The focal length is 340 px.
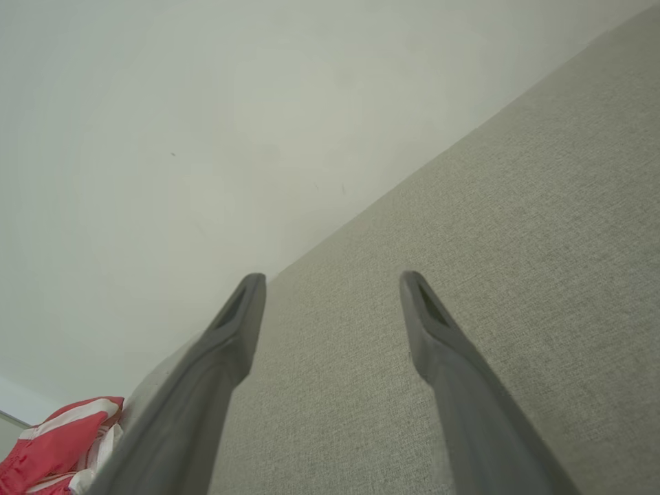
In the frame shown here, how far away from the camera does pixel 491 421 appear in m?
0.06

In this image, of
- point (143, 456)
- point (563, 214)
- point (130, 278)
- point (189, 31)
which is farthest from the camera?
point (130, 278)

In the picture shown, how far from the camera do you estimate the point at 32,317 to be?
854 millimetres

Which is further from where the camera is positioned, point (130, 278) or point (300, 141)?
point (130, 278)

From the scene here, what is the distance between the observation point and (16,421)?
98.1 centimetres

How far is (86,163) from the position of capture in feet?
2.12

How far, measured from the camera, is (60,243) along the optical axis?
737 mm

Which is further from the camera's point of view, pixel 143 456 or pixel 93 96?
pixel 93 96

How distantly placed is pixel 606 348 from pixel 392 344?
12.4 centimetres

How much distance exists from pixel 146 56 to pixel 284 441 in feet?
1.96

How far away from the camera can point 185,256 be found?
72.6 centimetres

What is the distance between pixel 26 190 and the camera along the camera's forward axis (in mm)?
683

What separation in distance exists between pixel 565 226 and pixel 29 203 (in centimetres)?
90.4

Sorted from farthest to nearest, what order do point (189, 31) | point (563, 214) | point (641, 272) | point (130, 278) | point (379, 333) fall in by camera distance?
point (130, 278)
point (189, 31)
point (379, 333)
point (563, 214)
point (641, 272)

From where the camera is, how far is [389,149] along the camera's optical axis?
1.936ft

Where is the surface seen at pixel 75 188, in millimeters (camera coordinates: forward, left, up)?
(672, 490, 114)

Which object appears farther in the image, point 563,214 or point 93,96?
point 93,96

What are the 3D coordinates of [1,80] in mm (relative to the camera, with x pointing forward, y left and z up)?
(585, 555, 283)

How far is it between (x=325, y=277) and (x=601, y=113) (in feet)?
0.94

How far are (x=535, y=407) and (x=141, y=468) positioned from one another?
6.47 inches

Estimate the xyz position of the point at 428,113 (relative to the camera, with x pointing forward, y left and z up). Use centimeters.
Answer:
(55.8, -16.2, 21.8)

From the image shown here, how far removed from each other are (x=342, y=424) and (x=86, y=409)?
50.0 cm

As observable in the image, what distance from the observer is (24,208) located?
0.70m
